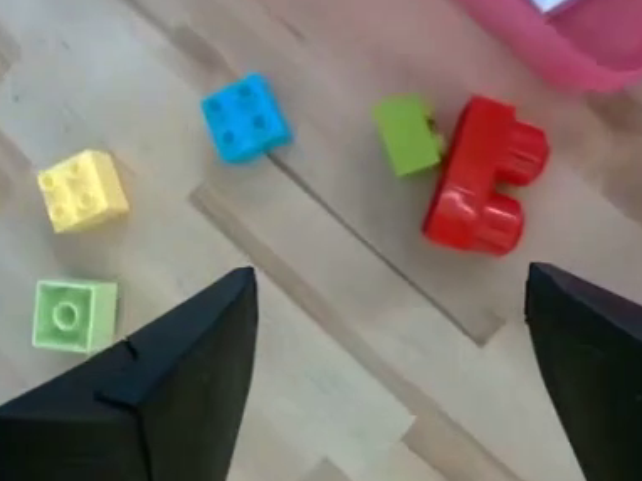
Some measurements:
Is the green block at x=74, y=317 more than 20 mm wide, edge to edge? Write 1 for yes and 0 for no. 1
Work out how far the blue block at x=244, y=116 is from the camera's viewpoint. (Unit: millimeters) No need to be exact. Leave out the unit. 254
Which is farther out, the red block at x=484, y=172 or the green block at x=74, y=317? green block
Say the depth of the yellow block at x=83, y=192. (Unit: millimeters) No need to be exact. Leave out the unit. 266
